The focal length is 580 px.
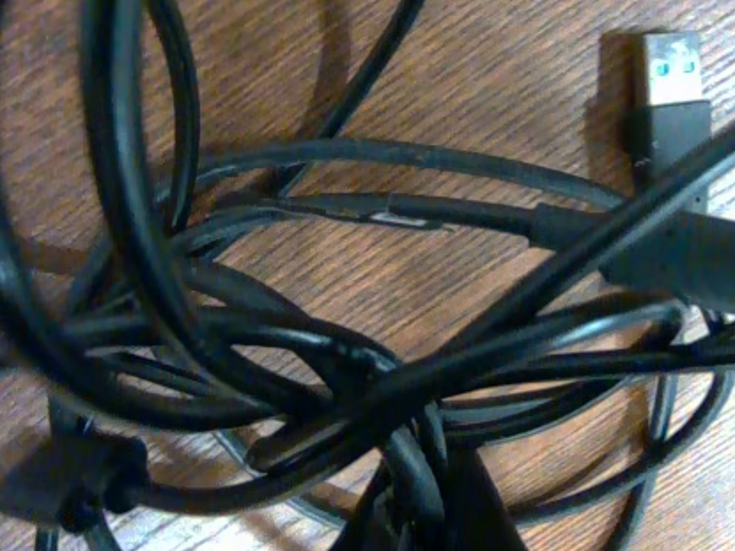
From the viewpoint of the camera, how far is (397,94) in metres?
0.105

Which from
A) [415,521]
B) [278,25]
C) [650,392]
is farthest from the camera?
[650,392]

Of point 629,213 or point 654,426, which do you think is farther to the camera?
point 654,426

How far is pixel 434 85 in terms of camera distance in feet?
0.344

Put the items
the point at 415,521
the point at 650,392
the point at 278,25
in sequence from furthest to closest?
the point at 650,392 → the point at 278,25 → the point at 415,521

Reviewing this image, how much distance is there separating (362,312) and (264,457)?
1.62 inches

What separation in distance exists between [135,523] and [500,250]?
9.5 cm

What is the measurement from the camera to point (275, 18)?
0.101m

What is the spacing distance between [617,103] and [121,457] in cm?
10.9

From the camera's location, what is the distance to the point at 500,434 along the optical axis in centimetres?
11.8

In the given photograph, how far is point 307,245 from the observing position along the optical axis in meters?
0.113

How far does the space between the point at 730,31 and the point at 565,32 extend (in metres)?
0.034

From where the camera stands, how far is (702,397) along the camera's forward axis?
127 mm

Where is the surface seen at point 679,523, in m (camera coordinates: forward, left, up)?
(0.137, -0.079, -0.063)

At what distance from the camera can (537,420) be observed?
11.6 cm

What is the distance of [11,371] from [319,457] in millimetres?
71

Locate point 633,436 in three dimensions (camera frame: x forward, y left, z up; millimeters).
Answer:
(129, -62, -38)

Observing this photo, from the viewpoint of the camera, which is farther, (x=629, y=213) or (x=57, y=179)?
(x=57, y=179)

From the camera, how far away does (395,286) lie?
0.116 m

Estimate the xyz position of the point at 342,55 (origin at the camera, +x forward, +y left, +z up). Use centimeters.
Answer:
(10.3, 0.4, 3.9)

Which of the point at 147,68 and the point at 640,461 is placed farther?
the point at 640,461

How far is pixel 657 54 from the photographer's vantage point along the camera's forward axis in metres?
0.098

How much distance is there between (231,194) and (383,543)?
6.9 cm
